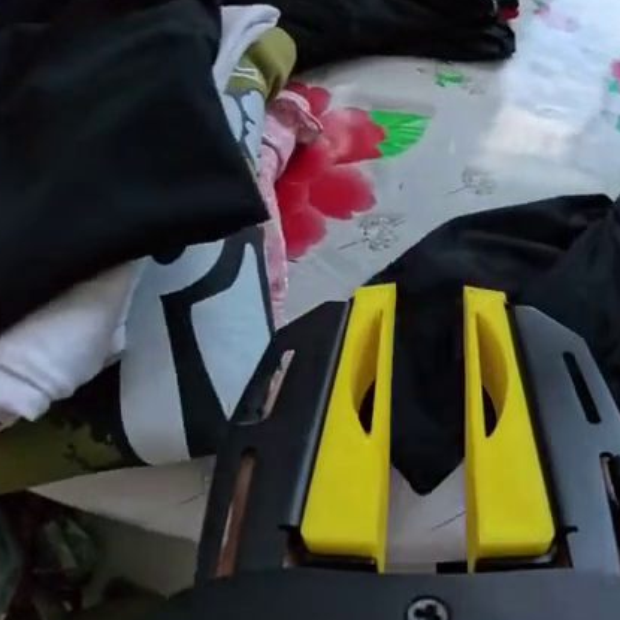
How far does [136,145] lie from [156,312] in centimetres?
7.6

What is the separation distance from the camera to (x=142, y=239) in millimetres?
154

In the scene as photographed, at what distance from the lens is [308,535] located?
0.216 feet

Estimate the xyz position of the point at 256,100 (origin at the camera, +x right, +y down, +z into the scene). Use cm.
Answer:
(-3.9, -12.6, 24.4)

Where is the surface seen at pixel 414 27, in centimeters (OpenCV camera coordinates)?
(9.9, -32.0, 40.2)

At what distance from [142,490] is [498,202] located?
1.247 ft

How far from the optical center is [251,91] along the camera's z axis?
242 mm

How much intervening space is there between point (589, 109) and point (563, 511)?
0.52m

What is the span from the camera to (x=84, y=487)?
301 mm

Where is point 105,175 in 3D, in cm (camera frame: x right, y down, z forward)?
(-8.1, -4.9, 15.3)

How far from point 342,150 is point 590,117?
0.30 metres

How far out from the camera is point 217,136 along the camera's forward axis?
0.16 metres

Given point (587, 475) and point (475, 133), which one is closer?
point (587, 475)

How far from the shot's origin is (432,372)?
286 millimetres

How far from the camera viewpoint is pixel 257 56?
27.3 cm

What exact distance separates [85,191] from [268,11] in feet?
0.64

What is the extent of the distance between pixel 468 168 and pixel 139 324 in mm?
315

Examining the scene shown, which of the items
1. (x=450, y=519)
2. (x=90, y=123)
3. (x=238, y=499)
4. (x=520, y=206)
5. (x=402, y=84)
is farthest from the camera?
(x=402, y=84)

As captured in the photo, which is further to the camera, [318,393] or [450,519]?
[450,519]

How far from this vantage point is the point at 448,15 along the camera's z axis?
0.40 m

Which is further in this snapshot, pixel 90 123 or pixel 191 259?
pixel 191 259

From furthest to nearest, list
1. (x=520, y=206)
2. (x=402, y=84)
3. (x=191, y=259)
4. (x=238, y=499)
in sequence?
1. (x=402, y=84)
2. (x=520, y=206)
3. (x=191, y=259)
4. (x=238, y=499)

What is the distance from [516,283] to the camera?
0.31 m
